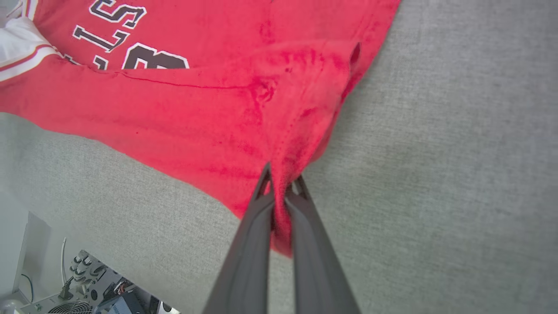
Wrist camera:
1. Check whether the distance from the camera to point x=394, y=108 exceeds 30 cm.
no
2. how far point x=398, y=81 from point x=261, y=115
9.0 cm
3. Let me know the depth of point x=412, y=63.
12.9 cm
